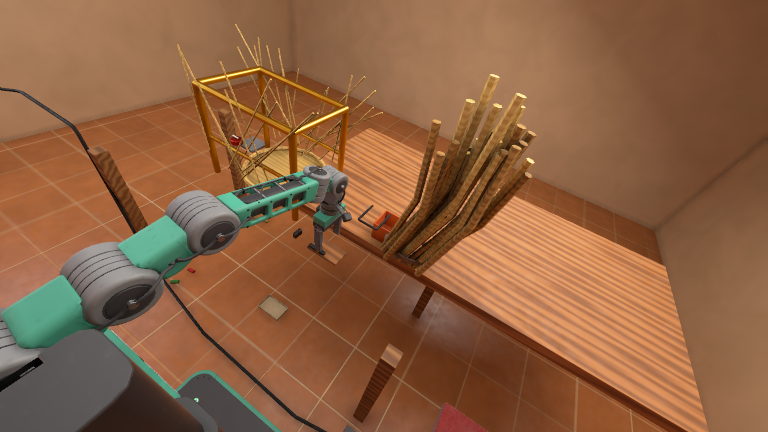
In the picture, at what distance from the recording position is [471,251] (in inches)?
47.32

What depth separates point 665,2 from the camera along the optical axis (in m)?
2.21

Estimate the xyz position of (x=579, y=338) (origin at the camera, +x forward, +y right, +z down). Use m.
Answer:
(0.998, 0.678, 0.425)

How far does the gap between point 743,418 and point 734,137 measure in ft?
7.19

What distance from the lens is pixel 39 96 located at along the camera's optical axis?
2.27 metres

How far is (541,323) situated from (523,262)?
0.27m

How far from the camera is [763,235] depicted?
1930 mm

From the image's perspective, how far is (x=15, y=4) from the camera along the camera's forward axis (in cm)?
197.6

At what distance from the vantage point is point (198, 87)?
3.227 feet

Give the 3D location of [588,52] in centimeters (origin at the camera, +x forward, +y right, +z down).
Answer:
(258.0, 183.3, -146.5)

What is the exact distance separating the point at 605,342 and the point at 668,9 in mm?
2761

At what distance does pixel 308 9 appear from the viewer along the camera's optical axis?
3.71 metres

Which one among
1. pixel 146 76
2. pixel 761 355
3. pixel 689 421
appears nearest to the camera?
pixel 689 421

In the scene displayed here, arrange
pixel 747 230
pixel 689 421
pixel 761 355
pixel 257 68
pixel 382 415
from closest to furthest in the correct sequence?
pixel 689 421, pixel 257 68, pixel 382 415, pixel 761 355, pixel 747 230

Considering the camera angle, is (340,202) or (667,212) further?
(667,212)

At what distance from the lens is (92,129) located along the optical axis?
2528 mm

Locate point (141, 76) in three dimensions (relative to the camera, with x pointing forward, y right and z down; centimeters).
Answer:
(277.9, -234.1, -134.7)

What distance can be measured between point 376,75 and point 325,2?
1042mm

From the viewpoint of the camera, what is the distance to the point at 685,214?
9.001ft

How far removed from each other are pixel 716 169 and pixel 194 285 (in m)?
4.25

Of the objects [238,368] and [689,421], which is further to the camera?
[238,368]

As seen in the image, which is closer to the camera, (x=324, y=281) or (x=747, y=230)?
(x=324, y=281)

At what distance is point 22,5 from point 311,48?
264.2cm
